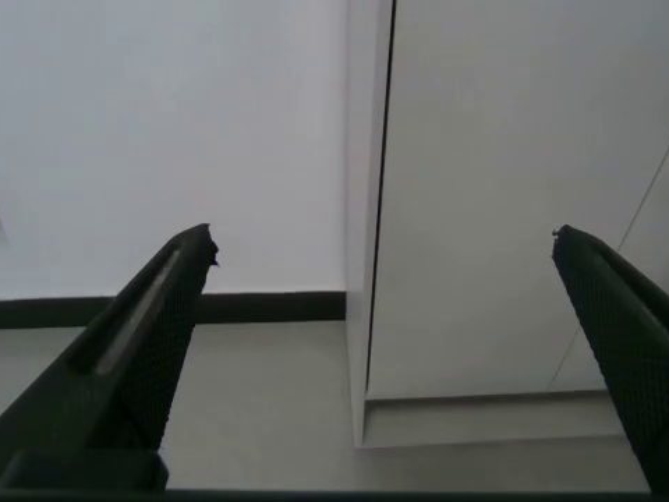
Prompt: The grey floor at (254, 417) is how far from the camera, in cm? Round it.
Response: 68 centimetres.

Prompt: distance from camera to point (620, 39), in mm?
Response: It's about 308 millimetres away.

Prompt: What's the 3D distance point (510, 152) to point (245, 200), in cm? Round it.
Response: Around 41 centimetres, point to point.

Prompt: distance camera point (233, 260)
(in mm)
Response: 729 millimetres, roughly.

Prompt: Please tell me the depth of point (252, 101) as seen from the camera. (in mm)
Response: The depth is 586 millimetres.

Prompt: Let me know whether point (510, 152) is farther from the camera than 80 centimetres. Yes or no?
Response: no

